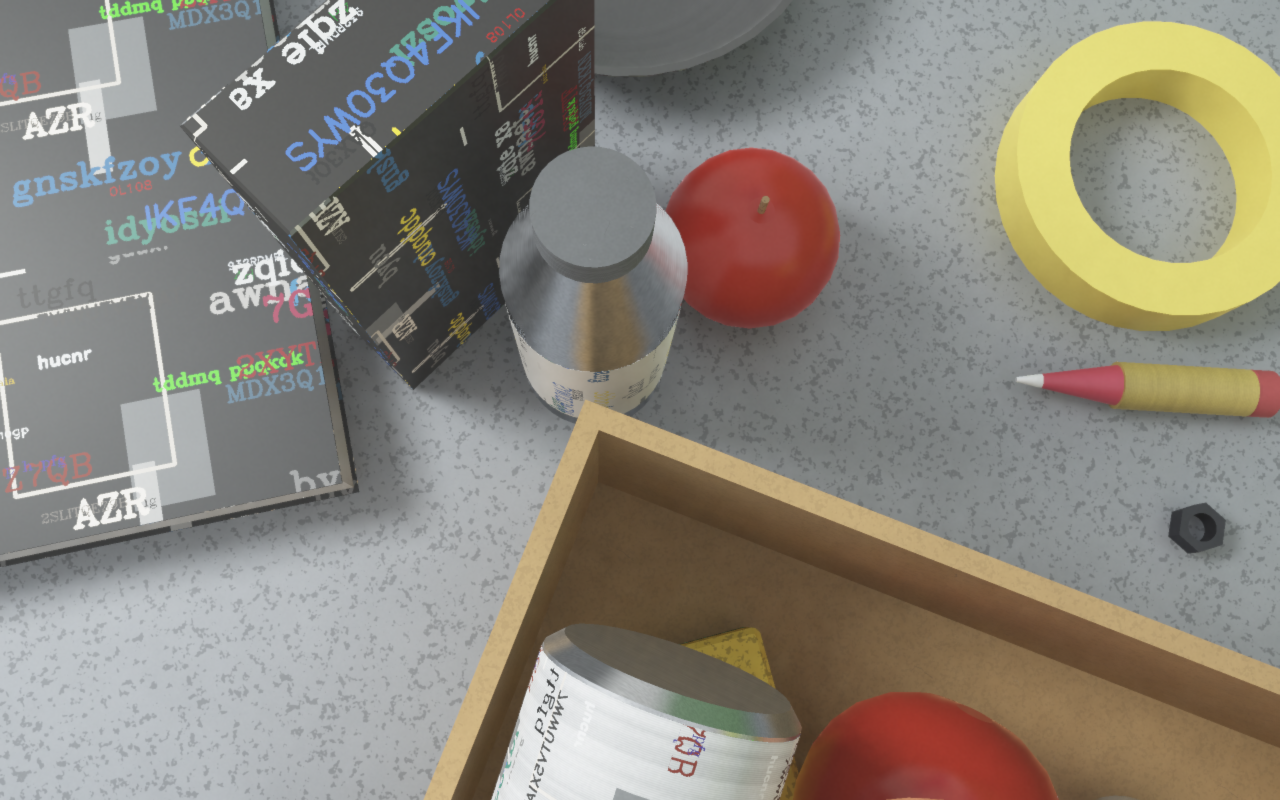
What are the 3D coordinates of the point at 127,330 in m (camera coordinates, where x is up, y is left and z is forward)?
(0.024, 0.176, 0.393)

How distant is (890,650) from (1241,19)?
29.2 cm

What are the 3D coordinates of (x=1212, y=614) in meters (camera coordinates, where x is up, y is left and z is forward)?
(-0.078, -0.208, 0.417)

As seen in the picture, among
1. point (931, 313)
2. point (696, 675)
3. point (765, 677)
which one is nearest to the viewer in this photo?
point (696, 675)

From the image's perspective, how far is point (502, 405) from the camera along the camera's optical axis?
1.385ft

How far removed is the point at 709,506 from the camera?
14.31 inches

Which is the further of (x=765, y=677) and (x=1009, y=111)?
(x=1009, y=111)

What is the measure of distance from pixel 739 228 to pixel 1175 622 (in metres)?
0.215

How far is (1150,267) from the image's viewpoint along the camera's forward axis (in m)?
0.416

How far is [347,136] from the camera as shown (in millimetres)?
256

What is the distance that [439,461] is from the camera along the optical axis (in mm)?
417

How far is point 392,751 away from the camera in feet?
1.306

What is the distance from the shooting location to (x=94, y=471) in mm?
384

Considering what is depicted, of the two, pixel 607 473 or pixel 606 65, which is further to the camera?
pixel 606 65

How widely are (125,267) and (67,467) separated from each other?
71 millimetres

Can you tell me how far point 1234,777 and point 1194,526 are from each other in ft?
0.290

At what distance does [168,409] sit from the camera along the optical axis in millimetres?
388

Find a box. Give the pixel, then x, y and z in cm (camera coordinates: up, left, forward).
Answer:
(405, 153), at (5.7, 5.4, 26.5)
